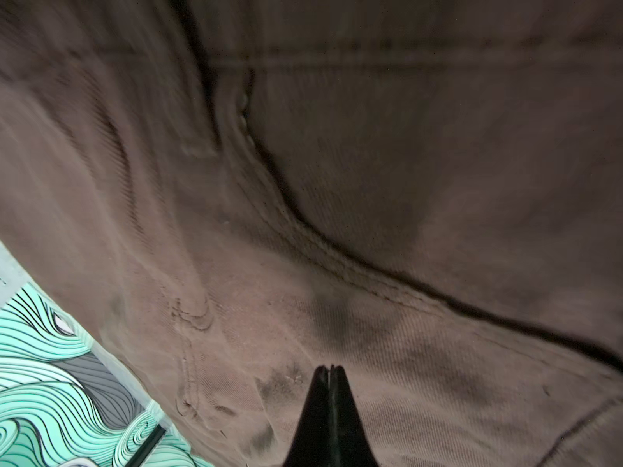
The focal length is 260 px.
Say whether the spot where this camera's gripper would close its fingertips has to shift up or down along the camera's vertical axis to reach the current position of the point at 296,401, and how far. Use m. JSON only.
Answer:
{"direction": "down", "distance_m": 0.042}

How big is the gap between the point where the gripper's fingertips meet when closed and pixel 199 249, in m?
0.073

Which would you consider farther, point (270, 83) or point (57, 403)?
point (57, 403)

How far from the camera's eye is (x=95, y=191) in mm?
126

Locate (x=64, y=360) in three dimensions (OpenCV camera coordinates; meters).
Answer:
(-0.542, 0.262, 0.614)

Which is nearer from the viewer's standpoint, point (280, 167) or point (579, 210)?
point (579, 210)

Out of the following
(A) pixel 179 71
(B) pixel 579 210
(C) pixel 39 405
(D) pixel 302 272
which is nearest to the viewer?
(B) pixel 579 210

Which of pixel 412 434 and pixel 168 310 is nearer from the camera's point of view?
pixel 412 434

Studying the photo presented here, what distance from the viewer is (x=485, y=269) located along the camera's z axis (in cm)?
6.7

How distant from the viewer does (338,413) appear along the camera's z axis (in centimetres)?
7.0

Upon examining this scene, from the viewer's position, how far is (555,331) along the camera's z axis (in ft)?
0.215

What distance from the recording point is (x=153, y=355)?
0.757 ft

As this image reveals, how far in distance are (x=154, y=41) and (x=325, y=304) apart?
9.6 centimetres

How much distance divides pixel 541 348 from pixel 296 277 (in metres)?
0.080

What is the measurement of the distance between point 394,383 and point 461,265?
67 millimetres

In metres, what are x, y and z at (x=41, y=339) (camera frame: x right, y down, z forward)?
(-0.544, 0.200, 0.565)

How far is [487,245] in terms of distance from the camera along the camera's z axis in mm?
62

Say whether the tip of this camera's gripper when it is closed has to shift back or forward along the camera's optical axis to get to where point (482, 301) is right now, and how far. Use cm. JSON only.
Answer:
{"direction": "back", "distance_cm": 2.2}

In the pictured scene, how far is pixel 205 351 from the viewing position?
177mm

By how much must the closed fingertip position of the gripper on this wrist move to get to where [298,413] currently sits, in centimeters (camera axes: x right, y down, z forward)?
(-1.2, 5.1, 6.2)

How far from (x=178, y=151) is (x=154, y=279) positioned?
0.091m

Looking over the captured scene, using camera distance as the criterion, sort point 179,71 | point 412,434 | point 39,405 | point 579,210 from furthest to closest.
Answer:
1. point 39,405
2. point 412,434
3. point 179,71
4. point 579,210

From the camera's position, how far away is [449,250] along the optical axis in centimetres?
6.9

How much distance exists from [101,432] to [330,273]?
100.6 cm

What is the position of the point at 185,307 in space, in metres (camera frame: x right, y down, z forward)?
(-0.072, 0.040, 0.156)

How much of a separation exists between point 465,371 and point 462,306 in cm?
2.8

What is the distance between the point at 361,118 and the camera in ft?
0.196
